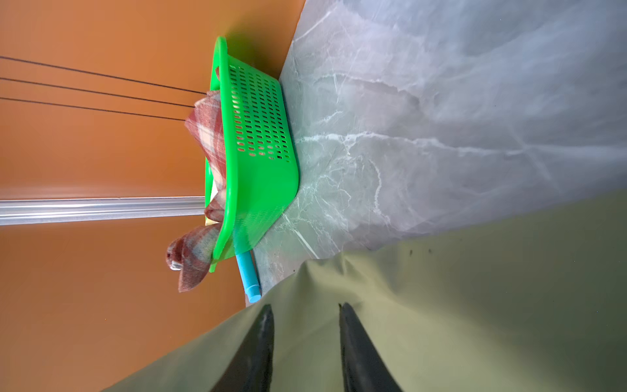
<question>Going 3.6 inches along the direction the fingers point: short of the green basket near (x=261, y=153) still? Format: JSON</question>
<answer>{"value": true}</answer>
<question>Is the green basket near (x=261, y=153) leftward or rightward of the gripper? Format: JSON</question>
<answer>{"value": "left"}</answer>
